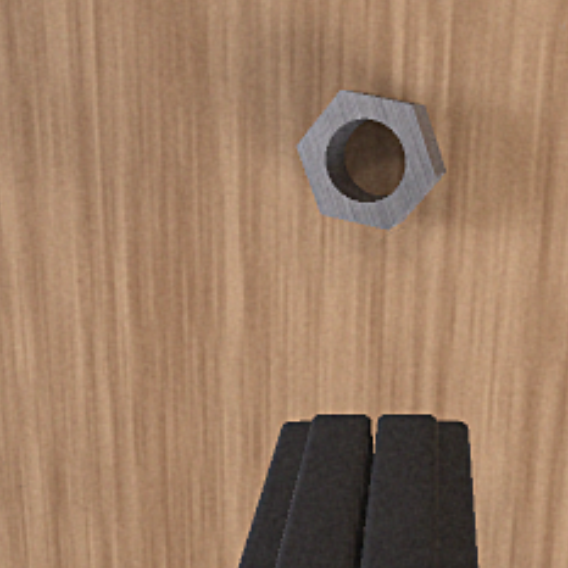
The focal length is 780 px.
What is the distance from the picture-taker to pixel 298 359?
18.7 centimetres

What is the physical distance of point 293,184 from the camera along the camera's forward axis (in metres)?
0.18

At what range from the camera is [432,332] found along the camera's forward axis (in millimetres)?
174

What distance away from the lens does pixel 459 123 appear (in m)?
0.16

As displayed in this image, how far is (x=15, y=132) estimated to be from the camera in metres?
0.20
